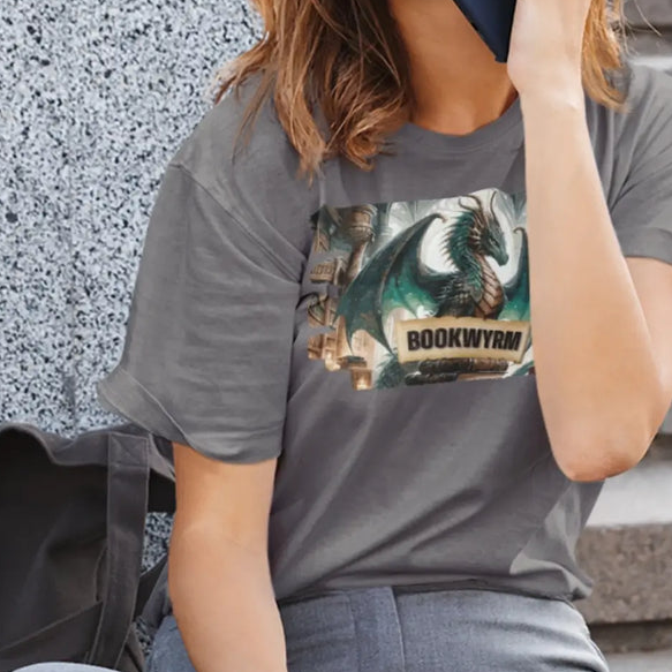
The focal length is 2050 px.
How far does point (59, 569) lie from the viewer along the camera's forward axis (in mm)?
2755

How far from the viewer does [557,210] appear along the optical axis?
2.25 m

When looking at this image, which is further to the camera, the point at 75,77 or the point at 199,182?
the point at 75,77

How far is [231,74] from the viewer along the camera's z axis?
8.42 ft

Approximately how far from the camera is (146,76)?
2952 mm

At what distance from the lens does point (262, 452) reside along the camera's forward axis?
2419mm

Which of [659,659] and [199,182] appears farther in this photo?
[659,659]

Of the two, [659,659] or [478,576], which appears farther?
[659,659]

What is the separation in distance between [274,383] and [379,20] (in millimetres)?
471

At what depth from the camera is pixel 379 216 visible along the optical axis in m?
2.47

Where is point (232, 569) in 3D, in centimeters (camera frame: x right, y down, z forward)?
(-12, 27, 237)

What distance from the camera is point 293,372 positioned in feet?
8.13

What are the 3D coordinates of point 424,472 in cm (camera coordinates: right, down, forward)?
(11, 16, 246)

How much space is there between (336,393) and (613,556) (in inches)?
36.9

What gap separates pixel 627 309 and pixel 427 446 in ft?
1.12

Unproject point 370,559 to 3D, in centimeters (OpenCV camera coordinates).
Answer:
(4, 27, 245)

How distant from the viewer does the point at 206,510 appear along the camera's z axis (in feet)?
7.91

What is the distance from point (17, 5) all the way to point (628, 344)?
43.7 inches

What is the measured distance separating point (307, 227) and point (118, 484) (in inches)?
18.5

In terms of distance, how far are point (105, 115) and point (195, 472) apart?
28.4 inches

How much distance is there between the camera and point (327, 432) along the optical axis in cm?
247
